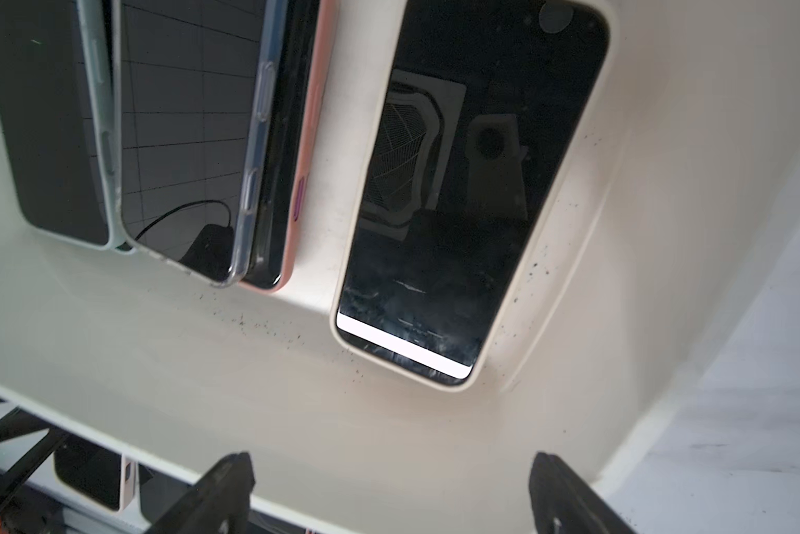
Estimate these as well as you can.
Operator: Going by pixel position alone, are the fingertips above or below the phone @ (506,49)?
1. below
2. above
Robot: 1
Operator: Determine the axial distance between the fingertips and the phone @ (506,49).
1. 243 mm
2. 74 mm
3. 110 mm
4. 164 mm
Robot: 2
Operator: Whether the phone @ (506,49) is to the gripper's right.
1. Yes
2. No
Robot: 1
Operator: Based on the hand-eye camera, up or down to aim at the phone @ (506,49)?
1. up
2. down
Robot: 1
